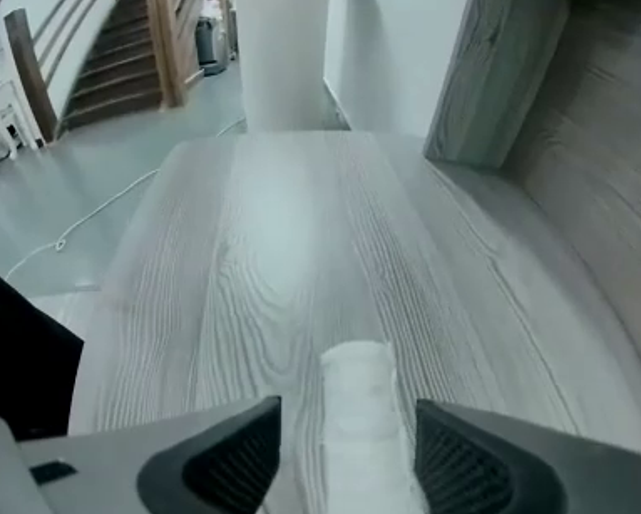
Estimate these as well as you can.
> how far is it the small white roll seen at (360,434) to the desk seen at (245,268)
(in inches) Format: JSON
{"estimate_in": 5.4}
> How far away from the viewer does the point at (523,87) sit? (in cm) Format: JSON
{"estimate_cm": 22.3}
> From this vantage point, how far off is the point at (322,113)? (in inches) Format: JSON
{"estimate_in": 36.2}
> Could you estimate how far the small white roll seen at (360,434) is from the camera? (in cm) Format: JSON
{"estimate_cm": 11.6}
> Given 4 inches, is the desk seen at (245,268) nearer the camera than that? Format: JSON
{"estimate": false}
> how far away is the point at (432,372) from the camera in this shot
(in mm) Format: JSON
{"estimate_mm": 138}
